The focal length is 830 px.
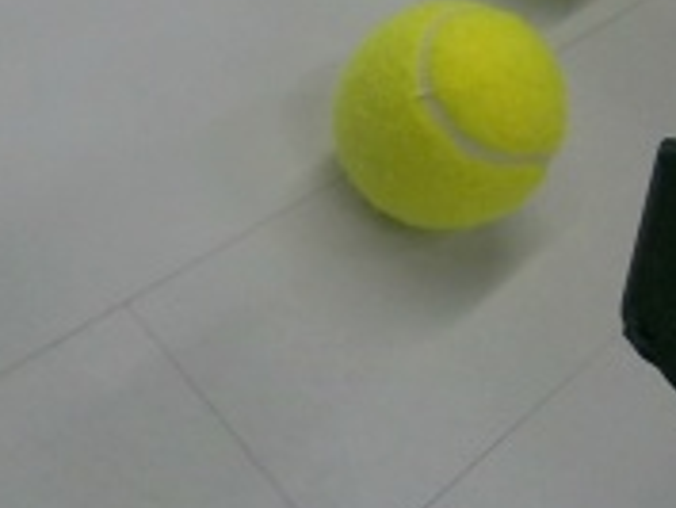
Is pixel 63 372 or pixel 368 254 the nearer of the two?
pixel 63 372

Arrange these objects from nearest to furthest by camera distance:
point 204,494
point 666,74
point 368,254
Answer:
1. point 204,494
2. point 368,254
3. point 666,74

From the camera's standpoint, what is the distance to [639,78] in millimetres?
342

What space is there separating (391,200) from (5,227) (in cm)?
11.1

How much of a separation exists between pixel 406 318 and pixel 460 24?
83mm

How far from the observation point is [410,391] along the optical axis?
0.759 feet

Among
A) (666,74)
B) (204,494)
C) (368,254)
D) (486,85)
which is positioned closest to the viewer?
(204,494)

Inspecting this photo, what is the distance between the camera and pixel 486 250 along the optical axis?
269 millimetres

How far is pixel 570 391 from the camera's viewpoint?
245 millimetres

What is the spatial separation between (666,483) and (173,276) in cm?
14.5

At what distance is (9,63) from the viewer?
0.873ft

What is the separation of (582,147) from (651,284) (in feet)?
0.728

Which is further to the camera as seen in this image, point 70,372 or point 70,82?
point 70,82

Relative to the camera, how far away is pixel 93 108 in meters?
0.263

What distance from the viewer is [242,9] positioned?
0.310 metres

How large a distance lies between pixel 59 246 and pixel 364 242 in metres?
0.092

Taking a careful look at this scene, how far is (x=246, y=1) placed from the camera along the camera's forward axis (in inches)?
12.36

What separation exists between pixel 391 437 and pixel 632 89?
7.37 inches

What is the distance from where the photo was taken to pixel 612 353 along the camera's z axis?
25.7cm

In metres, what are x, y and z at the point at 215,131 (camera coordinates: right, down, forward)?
(-0.041, -0.040, 0.270)

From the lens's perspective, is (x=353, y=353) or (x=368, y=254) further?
(x=368, y=254)

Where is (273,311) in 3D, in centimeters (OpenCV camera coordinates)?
(-1.9, 1.6, 23.5)

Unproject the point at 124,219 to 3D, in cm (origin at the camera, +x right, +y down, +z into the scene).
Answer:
(-6.4, -1.0, 24.0)
